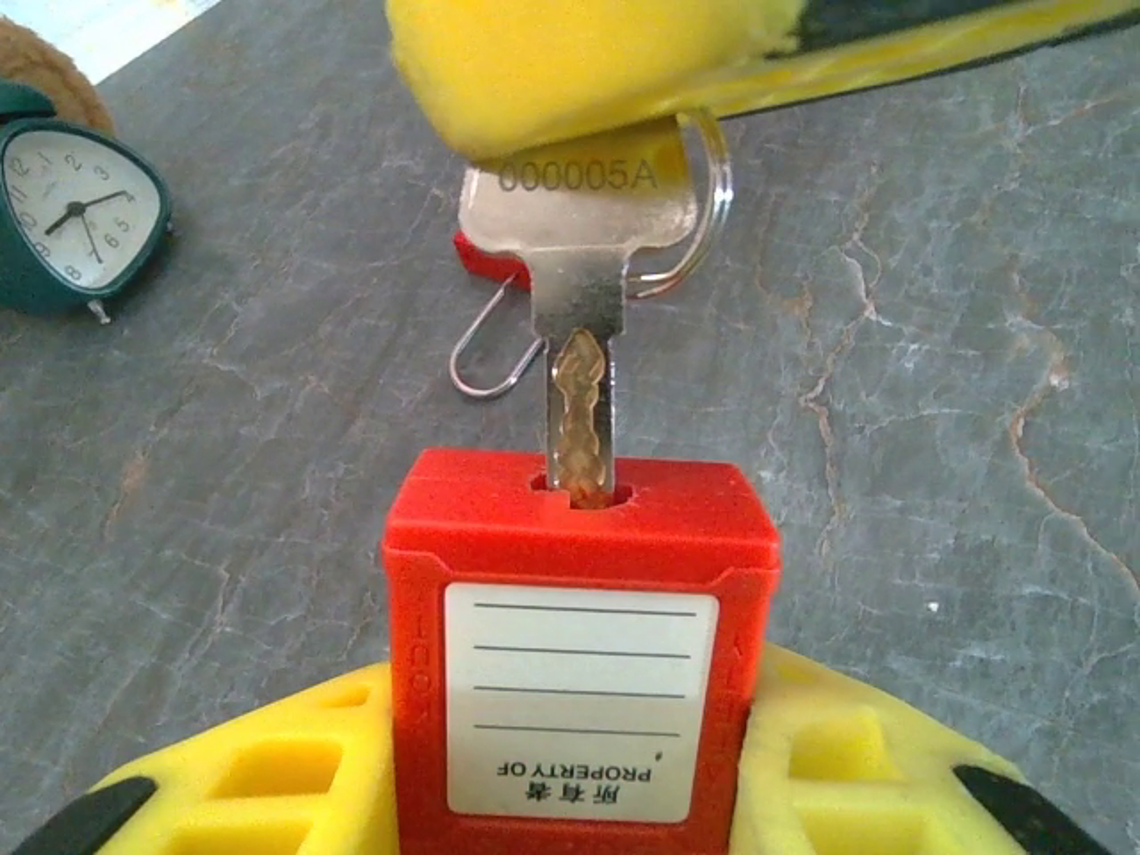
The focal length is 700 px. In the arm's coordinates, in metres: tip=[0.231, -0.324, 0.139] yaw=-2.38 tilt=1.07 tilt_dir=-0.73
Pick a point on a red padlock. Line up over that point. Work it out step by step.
Red padlock: pixel (581, 658)
Spot straight below the gripper: (570, 688)
Offset right in the image ≈ 0.005 m
Offset up in the image ≈ -0.003 m
Image right, in the arm's axes = (cos(yaw), sin(yaw)) = (cos(-2.38), sin(-2.38)) = (-0.724, -0.690)
Image up, in the arm's axes = (-sin(yaw), cos(yaw)) = (0.690, -0.724)
Move = offset right × image right + offset up × image up = 0.005 × (-0.724, -0.690) + (-0.003) × (0.690, -0.724) = (-0.006, -0.001) m
Goal = tip + move = (0.231, -0.324) + (-0.006, -0.001) = (0.225, -0.325) m
Length of the move = √((-0.006)² + (-0.001)²) = 0.006 m
Lined up to begin with (within 0.02 m)? 0.006 < 0.02, so yes
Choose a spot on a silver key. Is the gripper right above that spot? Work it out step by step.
Silver key: pixel (581, 268)
Spot straight below the gripper: (570, 688)
Offset right in the image ≈ 0.009 m
Offset up in the image ≈ 0.030 m
Image right, in the arm's axes = (cos(yaw), sin(yaw)) = (cos(-2.38), sin(-2.38)) = (-0.724, -0.690)
Image up, in the arm's axes = (-sin(yaw), cos(yaw)) = (0.690, -0.724)
Move = offset right × image right + offset up × image up = 0.009 × (-0.724, -0.690) + 0.030 × (0.690, -0.724) = (0.014, -0.028) m
Goal = tip + move = (0.231, -0.324) + (0.014, -0.028) = (0.245, -0.352) m
Length of the move = √(0.014² + (-0.028)²) = 0.031 m
Lined up (within 0.02 m)? 0.031 ≥ 0.02, so no
